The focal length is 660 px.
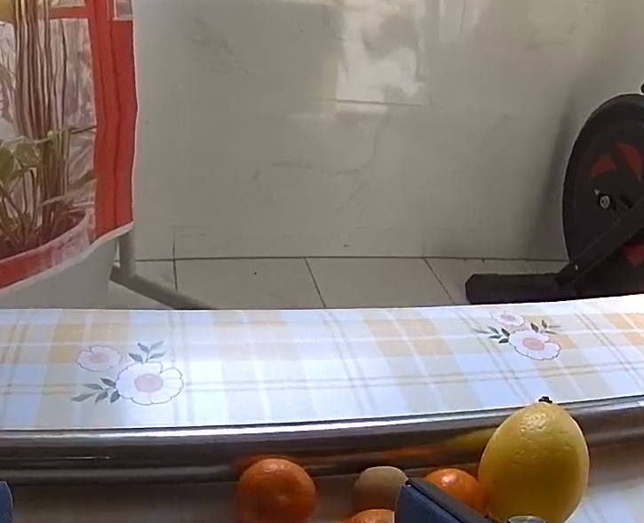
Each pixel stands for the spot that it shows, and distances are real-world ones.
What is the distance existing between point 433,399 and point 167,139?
104.6cm

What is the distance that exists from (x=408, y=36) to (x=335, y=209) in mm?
418

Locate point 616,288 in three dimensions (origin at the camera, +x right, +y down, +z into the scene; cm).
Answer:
(61.5, 4.2, 128.7)

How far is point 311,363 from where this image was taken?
0.41m

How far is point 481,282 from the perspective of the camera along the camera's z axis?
4.914ft

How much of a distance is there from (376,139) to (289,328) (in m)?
1.06

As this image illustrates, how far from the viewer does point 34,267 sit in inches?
38.49

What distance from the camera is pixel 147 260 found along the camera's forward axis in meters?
1.41

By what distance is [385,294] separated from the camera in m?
1.46

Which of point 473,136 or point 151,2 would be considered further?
point 473,136

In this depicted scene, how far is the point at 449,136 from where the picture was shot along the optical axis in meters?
1.48

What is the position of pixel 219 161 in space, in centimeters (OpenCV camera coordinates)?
(-20.8, -21.0, 136.4)

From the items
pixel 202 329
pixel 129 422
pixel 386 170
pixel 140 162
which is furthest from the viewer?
pixel 386 170

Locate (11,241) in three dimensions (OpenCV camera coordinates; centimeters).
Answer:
(-46.7, -3.8, 92.9)

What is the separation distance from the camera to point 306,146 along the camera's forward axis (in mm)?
1405

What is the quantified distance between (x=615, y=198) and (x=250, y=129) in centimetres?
77.1

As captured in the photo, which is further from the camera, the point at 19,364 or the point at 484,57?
the point at 484,57

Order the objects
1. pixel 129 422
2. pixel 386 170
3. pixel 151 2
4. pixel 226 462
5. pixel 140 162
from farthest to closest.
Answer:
pixel 386 170 → pixel 140 162 → pixel 151 2 → pixel 129 422 → pixel 226 462

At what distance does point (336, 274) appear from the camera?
1.50 meters

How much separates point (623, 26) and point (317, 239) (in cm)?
91.2

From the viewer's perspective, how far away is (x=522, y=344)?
455 mm

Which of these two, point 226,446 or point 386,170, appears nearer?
point 226,446

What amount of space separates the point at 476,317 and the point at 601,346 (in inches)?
3.95
